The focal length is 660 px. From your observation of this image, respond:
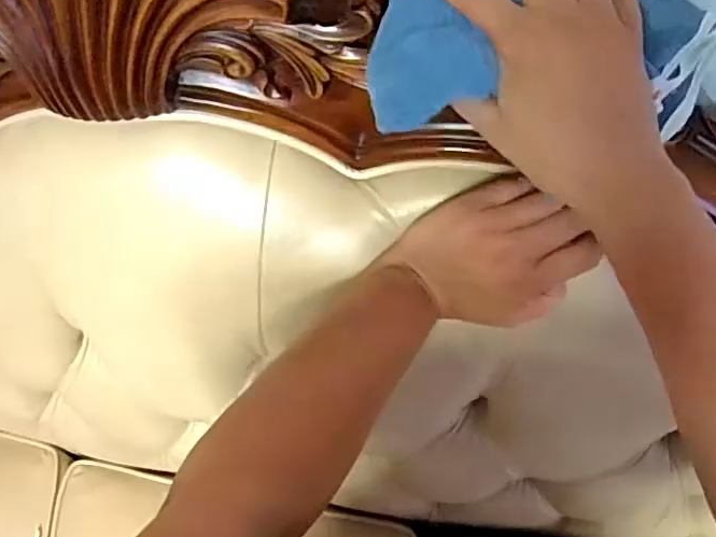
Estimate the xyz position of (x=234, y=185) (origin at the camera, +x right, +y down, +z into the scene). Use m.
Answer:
(-0.089, -0.062, 0.475)

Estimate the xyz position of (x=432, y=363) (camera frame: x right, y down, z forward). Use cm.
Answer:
(5.7, 7.3, 50.1)

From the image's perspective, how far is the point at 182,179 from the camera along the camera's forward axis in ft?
1.570

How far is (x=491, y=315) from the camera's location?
453 millimetres

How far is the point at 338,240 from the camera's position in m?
0.487

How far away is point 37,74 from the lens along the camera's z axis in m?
0.410

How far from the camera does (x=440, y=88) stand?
324mm

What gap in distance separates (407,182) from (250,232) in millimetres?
120

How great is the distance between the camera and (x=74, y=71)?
1.319 feet

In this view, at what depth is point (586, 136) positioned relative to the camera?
297mm

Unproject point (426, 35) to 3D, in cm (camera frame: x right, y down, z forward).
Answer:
(3.4, -12.0, 32.3)

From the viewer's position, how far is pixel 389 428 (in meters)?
0.583

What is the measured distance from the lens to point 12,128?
0.485m
